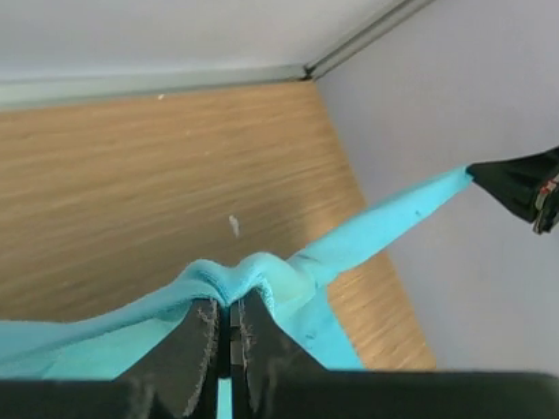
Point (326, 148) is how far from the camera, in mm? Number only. 877
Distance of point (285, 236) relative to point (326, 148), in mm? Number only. 204
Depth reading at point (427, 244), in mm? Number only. 899
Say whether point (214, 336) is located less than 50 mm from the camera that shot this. no
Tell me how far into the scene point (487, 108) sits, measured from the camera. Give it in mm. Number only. 803
